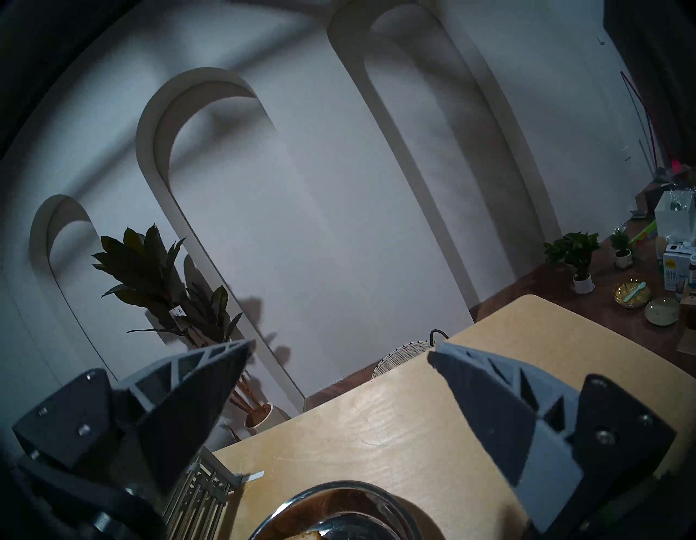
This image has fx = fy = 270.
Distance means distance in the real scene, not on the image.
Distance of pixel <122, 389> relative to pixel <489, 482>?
1.0 feet
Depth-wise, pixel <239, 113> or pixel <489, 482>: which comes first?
pixel <489, 482>
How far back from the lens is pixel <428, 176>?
5.4 feet
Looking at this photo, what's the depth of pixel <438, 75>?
5.0 feet
